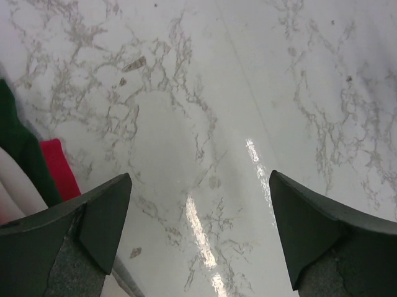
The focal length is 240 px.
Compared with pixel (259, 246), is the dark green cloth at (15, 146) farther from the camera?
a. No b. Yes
a

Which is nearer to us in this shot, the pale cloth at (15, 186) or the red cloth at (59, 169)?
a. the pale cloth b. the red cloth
a

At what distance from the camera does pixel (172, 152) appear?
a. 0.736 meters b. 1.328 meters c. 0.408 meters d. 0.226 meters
d

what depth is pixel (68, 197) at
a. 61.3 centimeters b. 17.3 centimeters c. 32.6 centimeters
b

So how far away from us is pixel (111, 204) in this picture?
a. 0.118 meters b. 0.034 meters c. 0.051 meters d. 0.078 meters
a

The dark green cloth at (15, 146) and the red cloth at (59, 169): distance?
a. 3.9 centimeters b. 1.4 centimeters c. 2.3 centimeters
a

